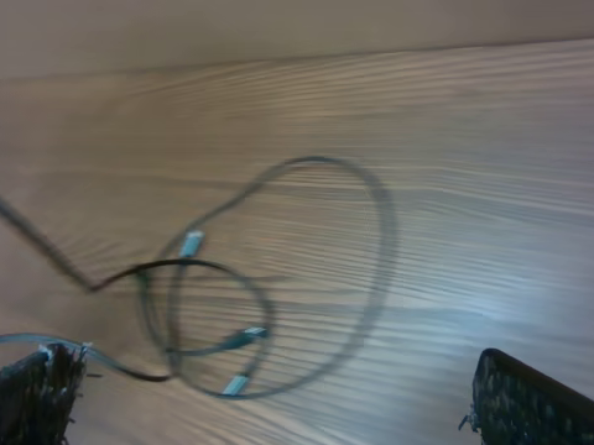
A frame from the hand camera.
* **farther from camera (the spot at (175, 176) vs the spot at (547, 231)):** The spot at (175, 176).
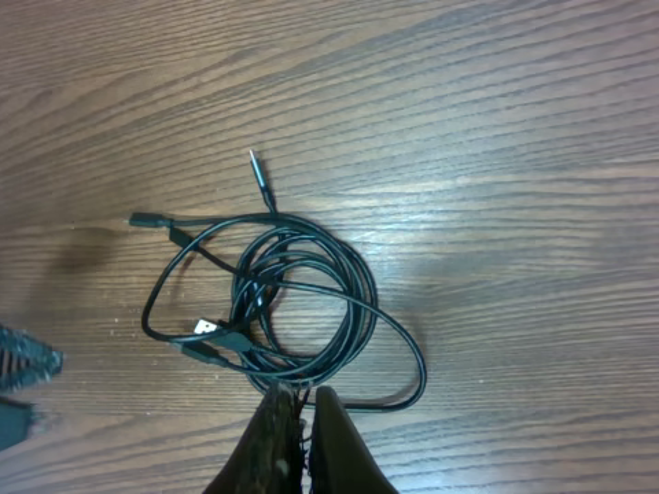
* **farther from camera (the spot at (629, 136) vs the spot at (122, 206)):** The spot at (122, 206).
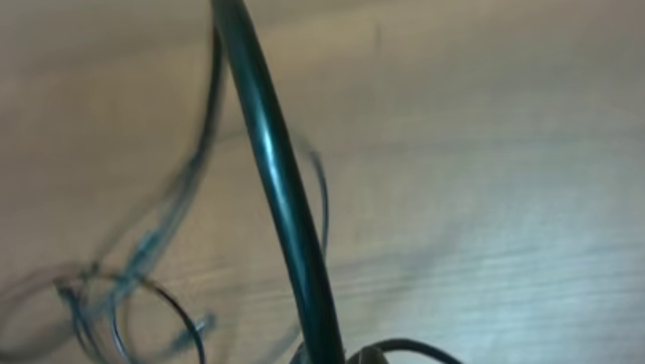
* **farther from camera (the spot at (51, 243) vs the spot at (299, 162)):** The spot at (51, 243).
